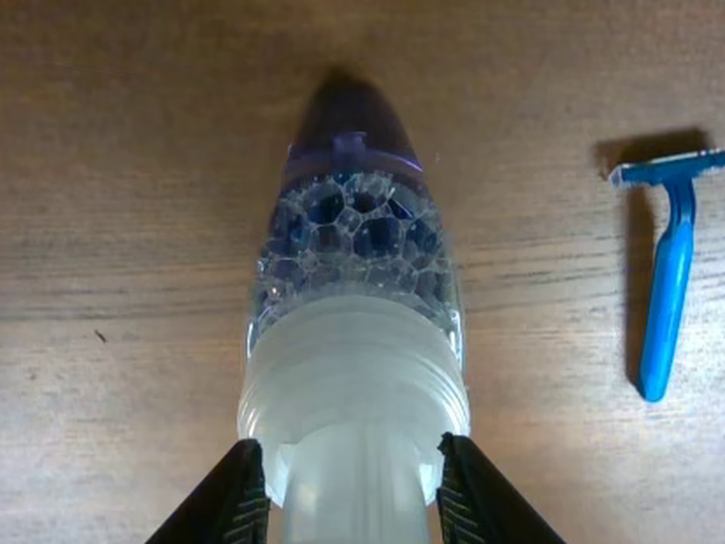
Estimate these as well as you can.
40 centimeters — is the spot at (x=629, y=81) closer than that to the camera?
yep
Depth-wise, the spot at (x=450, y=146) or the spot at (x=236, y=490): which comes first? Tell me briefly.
That would be the spot at (x=236, y=490).
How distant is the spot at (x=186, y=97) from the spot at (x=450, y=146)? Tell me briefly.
Straight line: 9.4 centimeters.
